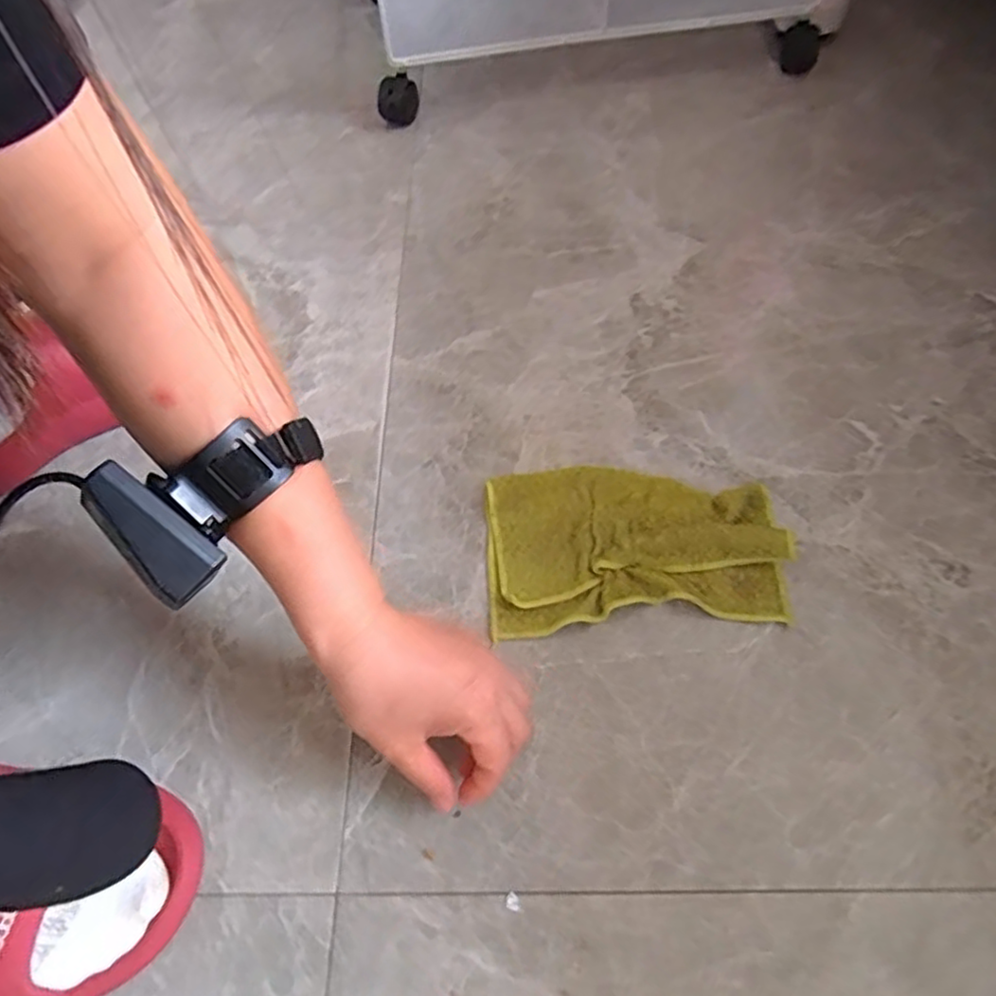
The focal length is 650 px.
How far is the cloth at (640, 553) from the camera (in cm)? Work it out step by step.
Edge pixels: (487, 557), (794, 539)
True size ≈ 22.1 cm
Apparent size = √((794 − 487)² + (557 − 539)²) = 308 px
Distance from the camera = focal length × true size / apparent size = 650 × 22.1 / 308 = 46.6 cm
